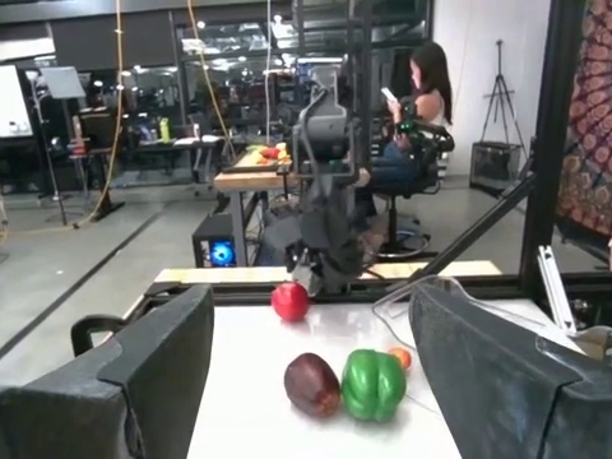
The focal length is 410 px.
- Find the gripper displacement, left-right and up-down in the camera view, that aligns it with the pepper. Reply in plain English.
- Go 108 mm to the right and 278 mm down.
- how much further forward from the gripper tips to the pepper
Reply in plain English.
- Looks like 307 mm.
